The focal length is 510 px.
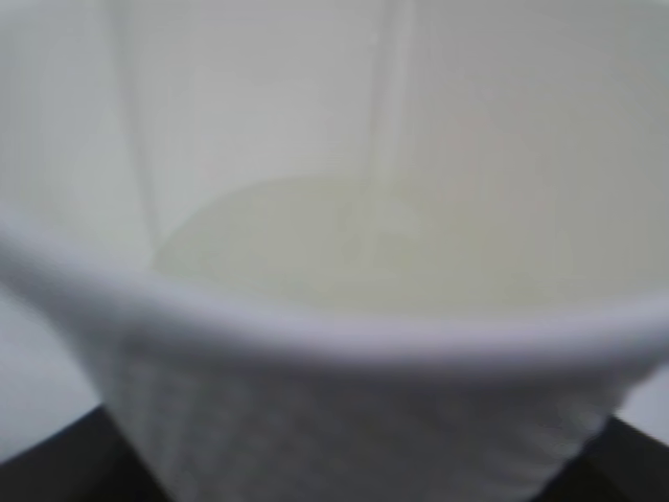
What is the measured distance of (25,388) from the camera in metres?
0.207

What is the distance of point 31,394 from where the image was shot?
0.206 meters

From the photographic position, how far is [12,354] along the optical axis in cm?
21.9

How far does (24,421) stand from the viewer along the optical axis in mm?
196

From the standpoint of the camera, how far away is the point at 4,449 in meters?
0.187
